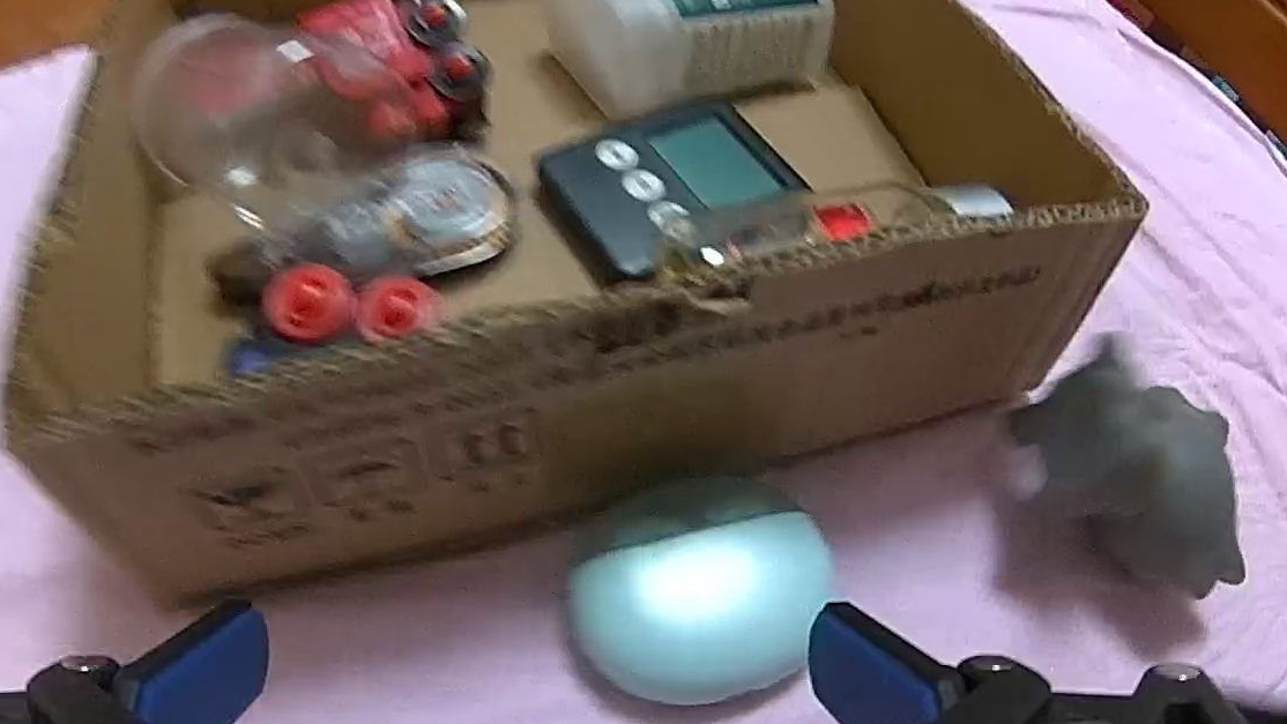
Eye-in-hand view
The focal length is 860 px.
Relative to the camera, the smooth pale-teal oval case sits at a depth of 17.2 centimeters.
The smooth pale-teal oval case is approximately 5.6 centimeters in width.
The depth of the cardboard box near (558, 394) is 15.9 centimeters.
